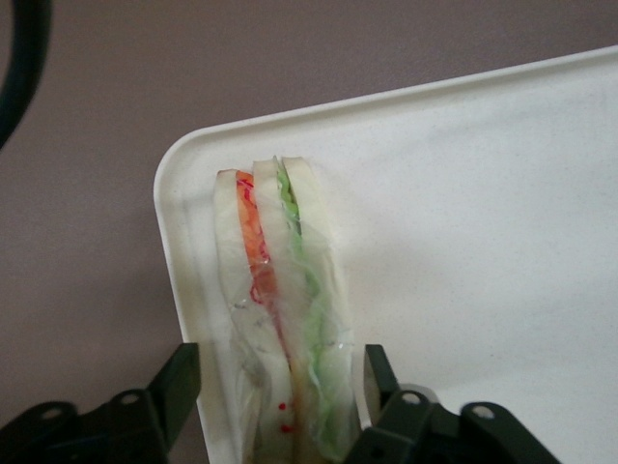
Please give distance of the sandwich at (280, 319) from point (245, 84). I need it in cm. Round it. My estimate is 13 cm.
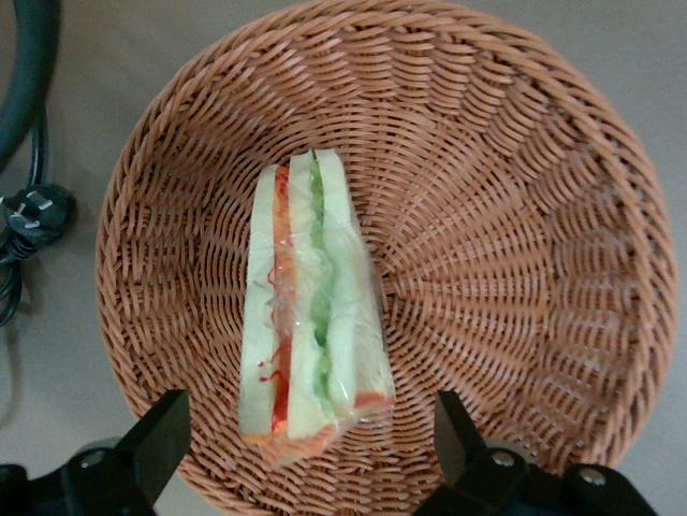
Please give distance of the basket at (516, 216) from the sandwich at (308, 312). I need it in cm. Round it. My estimate is 13 cm.
